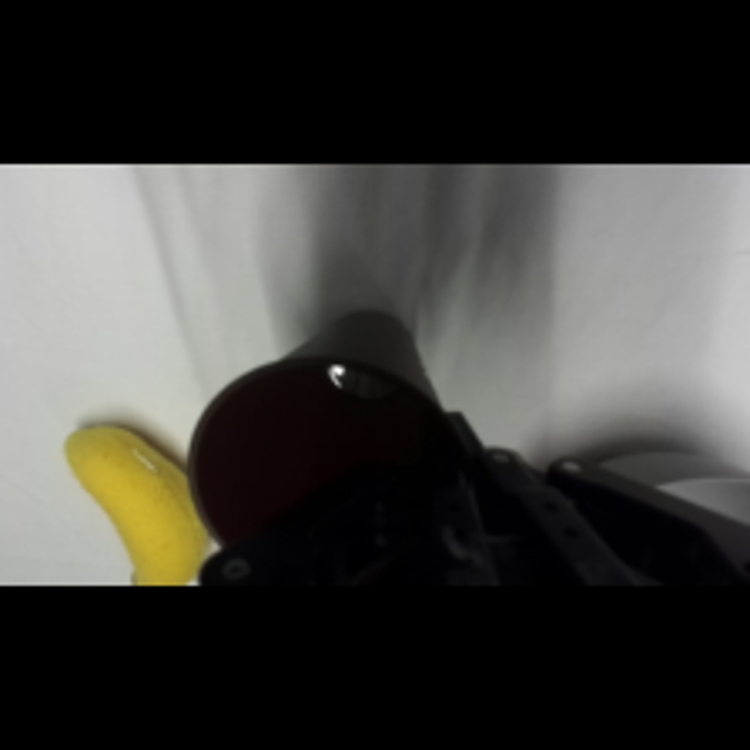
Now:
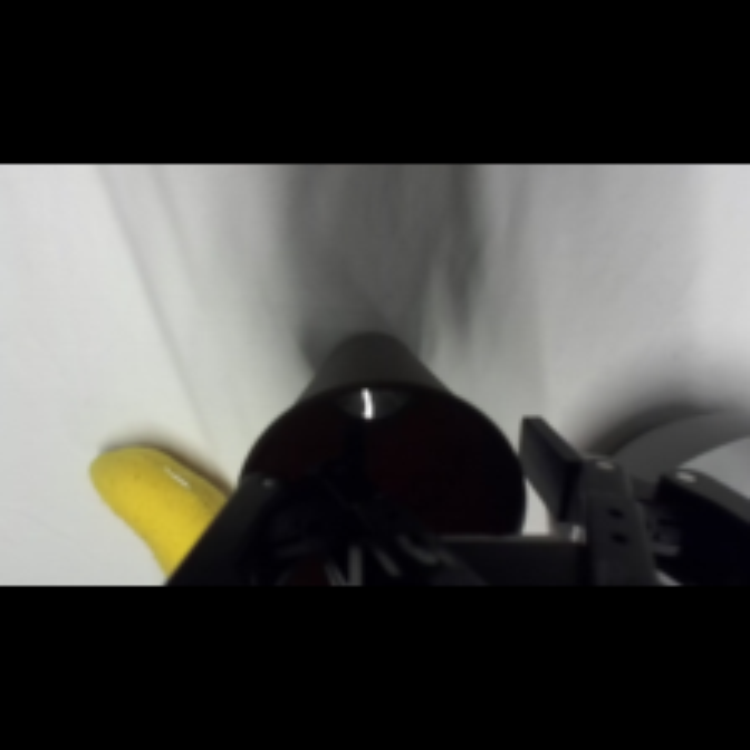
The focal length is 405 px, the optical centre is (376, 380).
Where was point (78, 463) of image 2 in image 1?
[56, 436]
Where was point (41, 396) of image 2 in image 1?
[26, 370]
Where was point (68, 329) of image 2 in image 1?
[55, 310]
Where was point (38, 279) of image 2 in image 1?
[30, 260]
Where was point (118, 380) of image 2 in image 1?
[99, 362]
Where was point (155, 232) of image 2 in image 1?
[143, 227]
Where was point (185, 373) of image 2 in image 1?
[162, 362]
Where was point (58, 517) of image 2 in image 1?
[34, 484]
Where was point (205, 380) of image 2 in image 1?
[181, 370]
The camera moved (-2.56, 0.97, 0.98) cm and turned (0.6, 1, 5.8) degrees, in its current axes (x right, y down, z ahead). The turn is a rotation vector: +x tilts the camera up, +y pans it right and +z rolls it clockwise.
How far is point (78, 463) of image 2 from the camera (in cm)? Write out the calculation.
Match in image 1: (56, 436)
Lens distortion: small
With the camera's turn undone = (56, 436) rotated by (-0.6, -1, -5.8) degrees = (51, 474)
Parallax in x = 51 - 78 = -27 px
Pixels from centre = 51 - 376 = -325 px
Depth = (focal length * move right - pixels from centre * move ahead) / parallax = (405 * (-2.56) - (-325) * 0.98) / (-27) = (-1036.8 - (-318.5)) / (-27) = -718.3 / (-27) = 26.6 cm
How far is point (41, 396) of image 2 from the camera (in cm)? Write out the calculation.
Match in image 1: (26, 370)
Lens distortion: small
With the camera's turn undone = (26, 370) rotated by (-0.6, -1, -5.8) degrees = (14, 410)
Parallax in x = 14 - 41 = -27 px
Pixels from centre = 14 - 376 = -362 px
Depth = (focal length * move right - pixels from centre * move ahead) / parallax = (405 * (-2.56) - (-362) * 0.98) / (-27) = (-1036.8 - (-354.76)) / (-27) = -682.04 / (-27) = 25.3 cm
